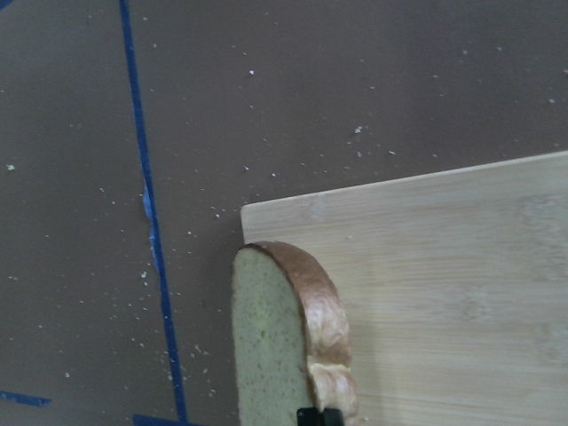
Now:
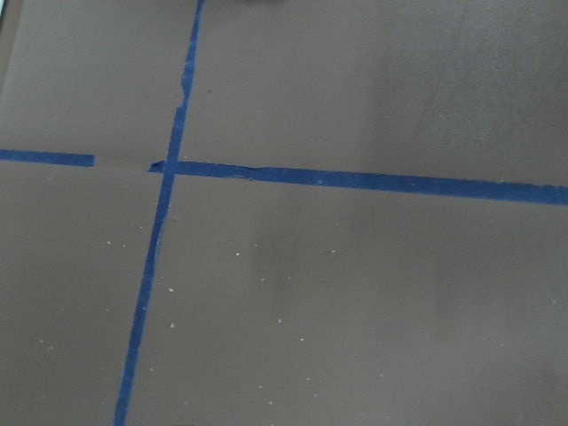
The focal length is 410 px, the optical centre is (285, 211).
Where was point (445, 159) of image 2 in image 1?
out of view
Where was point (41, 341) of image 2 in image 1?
[71, 127]
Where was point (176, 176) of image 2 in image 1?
out of view
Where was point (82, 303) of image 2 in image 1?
[89, 78]
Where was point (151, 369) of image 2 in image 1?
[152, 93]
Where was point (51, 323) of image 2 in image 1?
[74, 109]
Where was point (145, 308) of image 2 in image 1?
[133, 49]
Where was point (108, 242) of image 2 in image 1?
[92, 18]
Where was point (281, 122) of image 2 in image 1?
out of view
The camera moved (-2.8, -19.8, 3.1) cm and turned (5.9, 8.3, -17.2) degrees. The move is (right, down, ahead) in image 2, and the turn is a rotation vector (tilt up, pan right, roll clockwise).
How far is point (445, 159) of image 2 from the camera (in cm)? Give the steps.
Match in image 1: out of view, so can't triangulate
Estimated depth ≈ 23.5 cm
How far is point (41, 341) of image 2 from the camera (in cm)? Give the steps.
Match in image 1: (71, 127)
Lens distortion: small
With the camera's turn undone = (71, 127) rotated by (-5.9, -8.3, 17.2) degrees = (28, 92)
Parallax in y = 92 − 341 = -249 px
Pixels from centre = 92 − 211 = -119 px
Depth = (focal length × move down − pixels from centre × move ahead) ÷ parallax = (410 × (-19.8) − (-119) × 3.1) ÷ (-249) = (-8118 − (-368.9)) ÷ (-249) = -7749.1 ÷ (-249) = 31.1 cm
